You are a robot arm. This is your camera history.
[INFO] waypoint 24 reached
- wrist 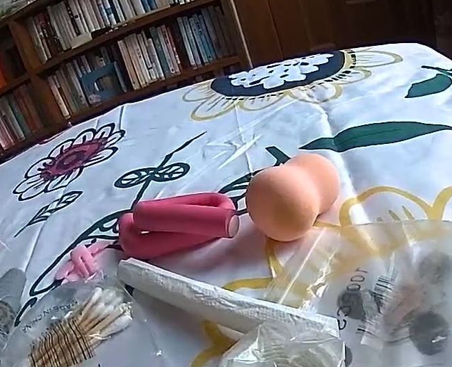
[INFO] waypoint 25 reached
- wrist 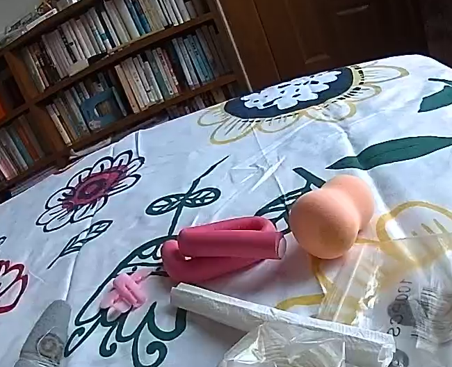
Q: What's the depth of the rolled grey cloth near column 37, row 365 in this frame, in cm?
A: 22.4
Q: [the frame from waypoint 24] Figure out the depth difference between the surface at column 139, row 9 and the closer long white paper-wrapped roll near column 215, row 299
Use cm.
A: 136.3
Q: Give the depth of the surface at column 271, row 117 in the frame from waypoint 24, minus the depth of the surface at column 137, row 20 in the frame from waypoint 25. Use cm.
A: -118.2
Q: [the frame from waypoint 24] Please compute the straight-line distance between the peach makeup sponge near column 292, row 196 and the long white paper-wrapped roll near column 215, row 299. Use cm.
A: 6.2
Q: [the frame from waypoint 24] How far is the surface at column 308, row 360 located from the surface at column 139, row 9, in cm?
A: 165.4
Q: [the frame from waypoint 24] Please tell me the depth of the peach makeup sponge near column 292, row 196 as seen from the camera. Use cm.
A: 20.5
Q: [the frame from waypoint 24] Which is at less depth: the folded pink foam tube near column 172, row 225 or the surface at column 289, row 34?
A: folded pink foam tube near column 172, row 225
